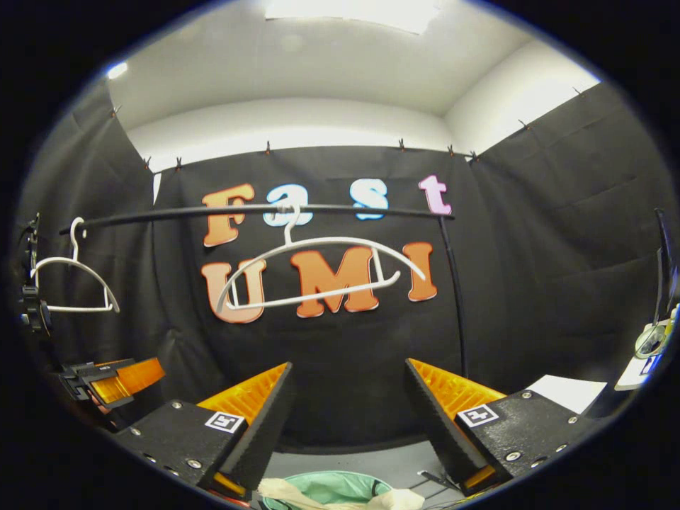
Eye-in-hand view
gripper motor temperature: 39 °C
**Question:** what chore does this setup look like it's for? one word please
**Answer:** laundry

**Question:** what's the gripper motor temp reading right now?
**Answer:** it's 39 °c

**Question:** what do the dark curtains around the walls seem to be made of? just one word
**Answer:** fabric

**Question:** Check which of the black rail at 257,208 and pixel 202,127 is farther from the camera.
**Answer:** pixel 202,127

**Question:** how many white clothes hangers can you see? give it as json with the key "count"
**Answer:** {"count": 2}

